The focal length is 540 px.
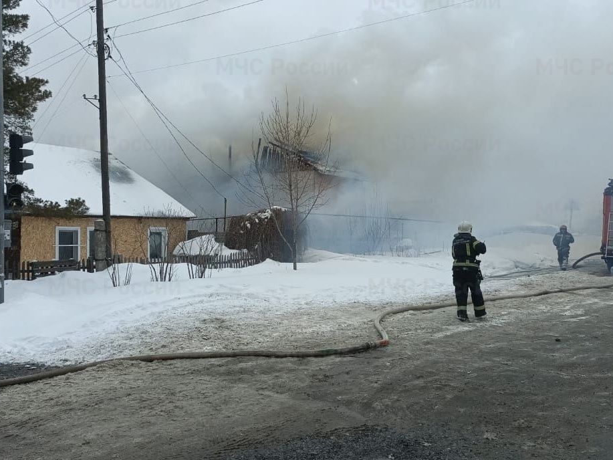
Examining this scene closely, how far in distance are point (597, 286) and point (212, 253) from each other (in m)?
9.79

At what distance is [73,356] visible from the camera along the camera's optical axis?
249 inches

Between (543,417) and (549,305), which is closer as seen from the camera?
(543,417)

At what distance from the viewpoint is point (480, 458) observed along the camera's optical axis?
3.23m

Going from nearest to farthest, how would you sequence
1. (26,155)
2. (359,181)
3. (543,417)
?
(543,417) → (26,155) → (359,181)

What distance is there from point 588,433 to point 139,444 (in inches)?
117

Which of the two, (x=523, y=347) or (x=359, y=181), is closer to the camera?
(x=523, y=347)

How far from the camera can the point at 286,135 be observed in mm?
14668

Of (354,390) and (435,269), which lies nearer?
(354,390)

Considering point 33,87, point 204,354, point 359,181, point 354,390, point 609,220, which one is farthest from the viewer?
point 359,181

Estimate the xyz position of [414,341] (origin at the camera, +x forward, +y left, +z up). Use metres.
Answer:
(6.61, -1.32, -1.36)

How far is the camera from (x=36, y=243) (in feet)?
55.2

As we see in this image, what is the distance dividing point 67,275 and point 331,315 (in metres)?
6.07

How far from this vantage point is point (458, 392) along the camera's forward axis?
4.47m

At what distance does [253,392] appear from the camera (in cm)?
472

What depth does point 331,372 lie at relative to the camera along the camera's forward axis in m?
5.24

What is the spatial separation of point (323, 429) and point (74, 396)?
236 cm

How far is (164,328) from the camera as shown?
296 inches

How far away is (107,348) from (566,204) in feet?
64.3

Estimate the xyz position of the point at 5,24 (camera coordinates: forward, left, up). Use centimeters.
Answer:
(1209, 661, 452)

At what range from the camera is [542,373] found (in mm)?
4983

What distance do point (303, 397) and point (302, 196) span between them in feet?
37.1

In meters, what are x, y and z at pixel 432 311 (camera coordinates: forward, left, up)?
(8.88, -2.07, -1.34)
